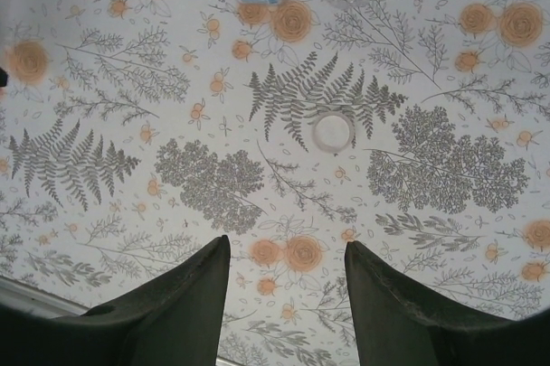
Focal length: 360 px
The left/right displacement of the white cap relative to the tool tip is 42 millimeters right.
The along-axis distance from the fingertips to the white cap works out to 205 millimeters.
